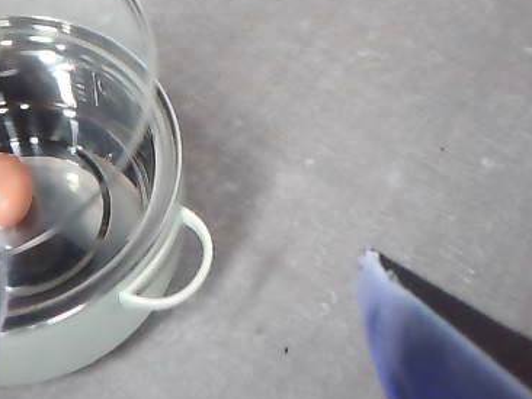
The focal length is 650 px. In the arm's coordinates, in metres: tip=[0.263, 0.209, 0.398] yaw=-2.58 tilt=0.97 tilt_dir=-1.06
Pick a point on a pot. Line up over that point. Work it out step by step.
Pot: pixel (144, 288)
Going straight down, the gripper lands: below the picture
Gap right in the picture ≈ -0.002 m
Gap up in the picture ≈ 0.100 m
Picture right, in the arm's axes = (cos(yaw), sin(yaw)) = (cos(-2.58), sin(-2.58)) = (-0.846, -0.533)
Picture up, in the arm's axes = (-sin(yaw), cos(yaw)) = (0.533, -0.846)
Move = gap right × picture right + gap up × picture up = -0.002 × (-0.846, -0.533) + 0.100 × (0.533, -0.846) = (0.055, -0.084) m
Target = tip + move = (0.263, 0.209) + (0.055, -0.084) = (0.318, 0.125) m
Distance to move = √(0.055² + (-0.084)²) = 0.100 m
Lined up to begin with (within 0.02 m)? 0.100 ≥ 0.02, so no
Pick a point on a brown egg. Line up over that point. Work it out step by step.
Brown egg: pixel (5, 192)
Going straight down, the gripper lands: below the picture
Gap right in the picture ≈ -0.103 m
Gap up in the picture ≈ 0.173 m
Picture right, in the arm's axes = (cos(yaw), sin(yaw)) = (cos(-2.58), sin(-2.58)) = (-0.846, -0.533)
Picture up, in the arm's axes = (-sin(yaw), cos(yaw)) = (0.533, -0.846)
Move = gap right × picture right + gap up × picture up = -0.103 × (-0.846, -0.533) + 0.173 × (0.533, -0.846) = (0.179, -0.091) m
Target = tip + move = (0.263, 0.209) + (0.179, -0.091) = (0.442, 0.118) m
Distance to move = √(0.179² + (-0.091)²) = 0.201 m
Lined up to begin with (within 0.02 m)? 0.201 ≥ 0.02, so no
